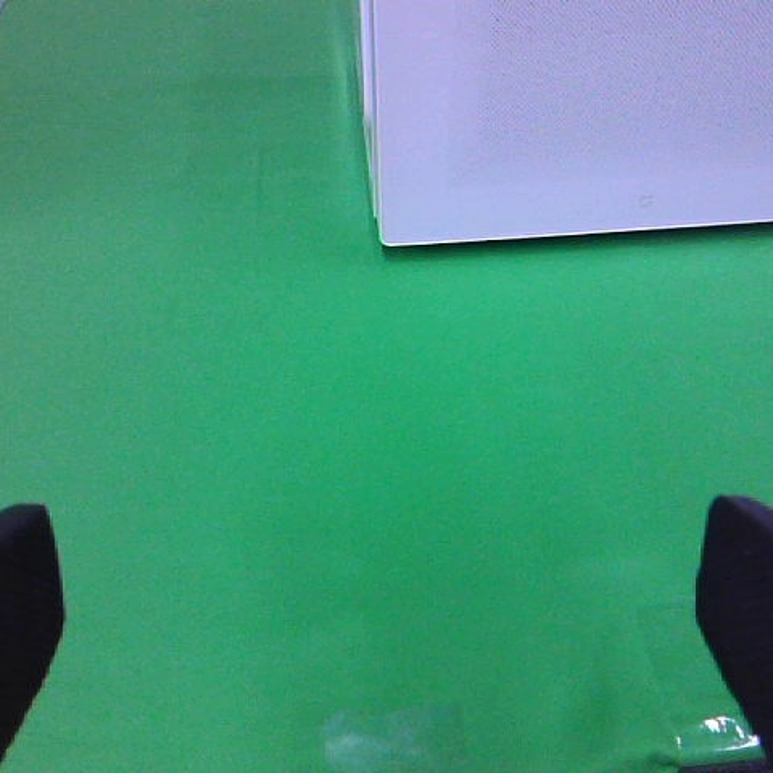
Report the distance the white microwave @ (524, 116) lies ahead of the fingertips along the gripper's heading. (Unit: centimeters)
37.5 centimeters
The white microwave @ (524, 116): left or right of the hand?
Right
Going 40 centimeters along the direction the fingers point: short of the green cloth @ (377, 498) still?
No
